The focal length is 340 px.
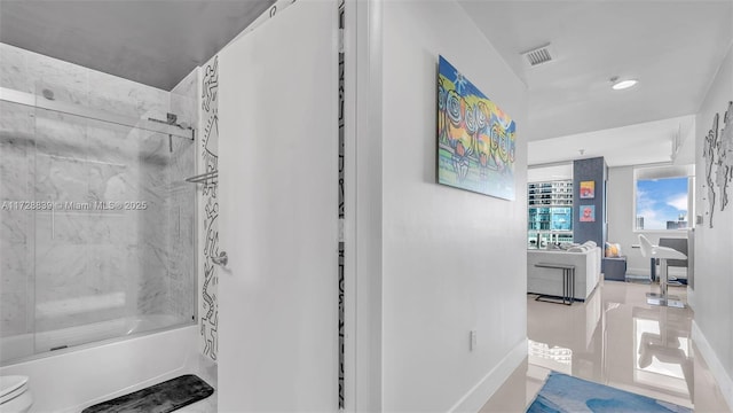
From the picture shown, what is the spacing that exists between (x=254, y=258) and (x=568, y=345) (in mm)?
2986

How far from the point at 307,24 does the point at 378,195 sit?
2.53 ft

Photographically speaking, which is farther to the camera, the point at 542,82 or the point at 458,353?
the point at 542,82

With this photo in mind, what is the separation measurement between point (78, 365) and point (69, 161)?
5.02 ft

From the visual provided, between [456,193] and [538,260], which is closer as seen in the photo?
[456,193]

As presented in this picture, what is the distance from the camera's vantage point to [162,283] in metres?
2.96

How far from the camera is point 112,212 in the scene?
9.21ft

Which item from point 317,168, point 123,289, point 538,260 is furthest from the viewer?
point 538,260

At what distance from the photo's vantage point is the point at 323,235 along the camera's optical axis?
4.32 feet

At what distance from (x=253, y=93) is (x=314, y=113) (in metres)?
0.44

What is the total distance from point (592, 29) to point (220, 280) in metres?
2.70

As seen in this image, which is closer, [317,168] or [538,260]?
[317,168]

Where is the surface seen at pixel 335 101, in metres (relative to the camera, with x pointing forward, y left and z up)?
(1.32, 0.12, 0.41)

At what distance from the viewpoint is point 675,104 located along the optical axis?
3373mm

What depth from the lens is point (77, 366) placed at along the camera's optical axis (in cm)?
214

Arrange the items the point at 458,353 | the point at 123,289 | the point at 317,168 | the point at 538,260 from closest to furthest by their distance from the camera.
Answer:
the point at 317,168 → the point at 458,353 → the point at 123,289 → the point at 538,260

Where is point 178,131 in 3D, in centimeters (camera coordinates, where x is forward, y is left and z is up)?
(282, 158, 63)

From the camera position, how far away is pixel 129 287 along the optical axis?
2.87 m

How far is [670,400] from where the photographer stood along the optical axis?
216 centimetres

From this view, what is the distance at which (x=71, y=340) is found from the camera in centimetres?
235

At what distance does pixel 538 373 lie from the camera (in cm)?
253

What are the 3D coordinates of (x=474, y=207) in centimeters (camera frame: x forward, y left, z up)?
(201, -65, 0)

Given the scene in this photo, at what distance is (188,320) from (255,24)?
7.37 feet
